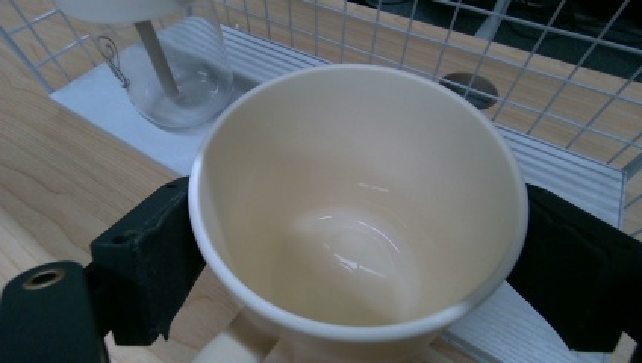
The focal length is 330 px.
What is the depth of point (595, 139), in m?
0.247
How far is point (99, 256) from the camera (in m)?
0.061
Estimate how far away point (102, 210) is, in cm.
21.5
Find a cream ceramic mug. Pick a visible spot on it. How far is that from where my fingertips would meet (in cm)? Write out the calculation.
Where the fingertips would meet: at (346, 200), depth ≈ 11.2 cm
Cream ceramic mug: at (359, 200), depth ≈ 14.4 cm
Forward = object depth − fingertip depth = 14.4 − 11.2 = 3.2 cm
Right of the fingertips ≈ 0.8 cm
Down from the fingertips ≈ 0.2 cm
Straight-line distance = √(forward² + right² + down²) = √(3.2² + 0.8² + 0.2²) = 3.3 cm
